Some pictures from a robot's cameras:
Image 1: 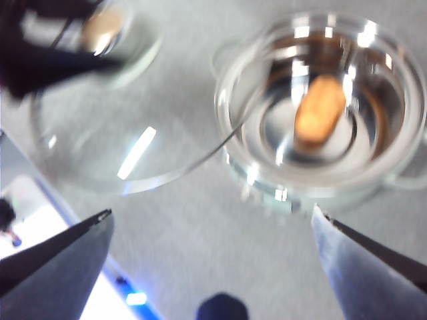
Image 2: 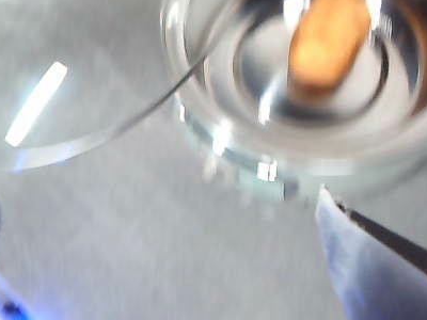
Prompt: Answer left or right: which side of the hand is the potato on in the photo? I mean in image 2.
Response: right

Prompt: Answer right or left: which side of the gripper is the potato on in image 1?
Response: right

